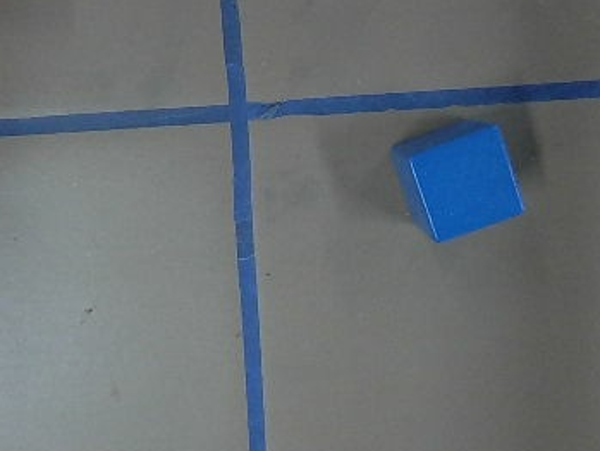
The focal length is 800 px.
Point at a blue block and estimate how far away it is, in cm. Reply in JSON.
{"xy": [456, 171], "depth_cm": 40.5}
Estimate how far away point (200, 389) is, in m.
0.47
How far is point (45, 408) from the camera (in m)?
0.47
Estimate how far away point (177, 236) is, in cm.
45.9
